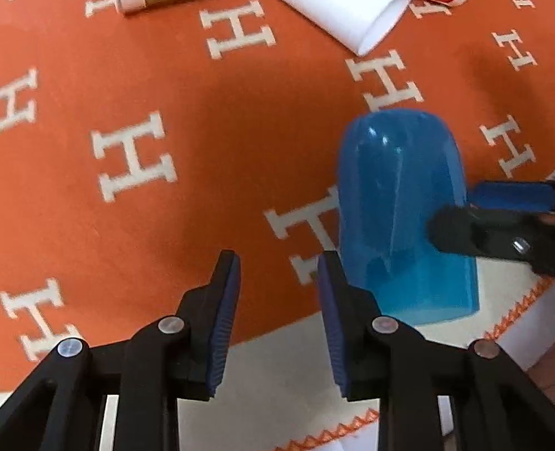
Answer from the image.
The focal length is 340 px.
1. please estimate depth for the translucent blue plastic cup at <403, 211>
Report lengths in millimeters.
about 142 mm
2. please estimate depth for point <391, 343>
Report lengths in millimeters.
about 77 mm
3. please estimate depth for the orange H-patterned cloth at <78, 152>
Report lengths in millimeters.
about 180 mm
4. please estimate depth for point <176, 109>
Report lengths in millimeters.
about 192 mm
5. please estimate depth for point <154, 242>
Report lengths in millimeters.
about 180 mm
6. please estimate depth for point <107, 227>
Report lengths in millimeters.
about 177 mm
